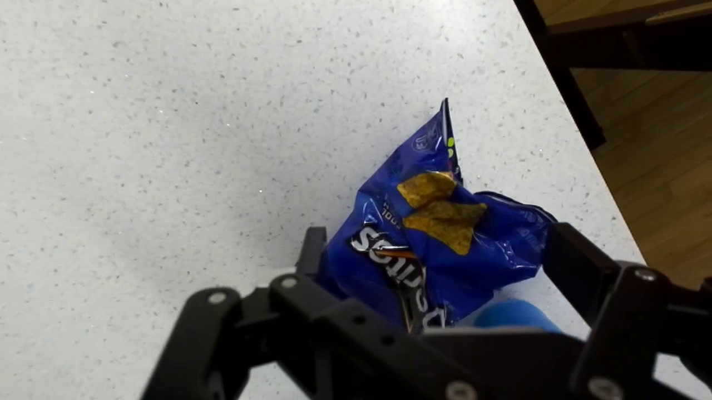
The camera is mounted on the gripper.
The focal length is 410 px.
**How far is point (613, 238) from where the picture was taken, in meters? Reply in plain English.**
It's 0.278 metres away.

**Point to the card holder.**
I can't tell, because I don't see any card holder.

